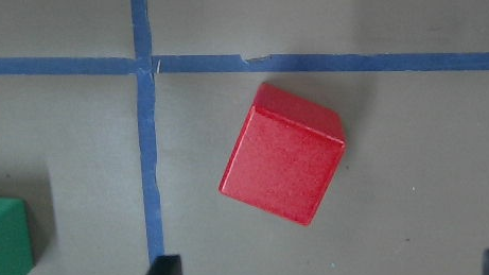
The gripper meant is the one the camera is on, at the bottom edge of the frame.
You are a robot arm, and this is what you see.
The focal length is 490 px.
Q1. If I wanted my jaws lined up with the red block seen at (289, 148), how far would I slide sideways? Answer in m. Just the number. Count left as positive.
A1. +0.014

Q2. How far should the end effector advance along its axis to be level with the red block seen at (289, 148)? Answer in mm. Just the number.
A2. 78

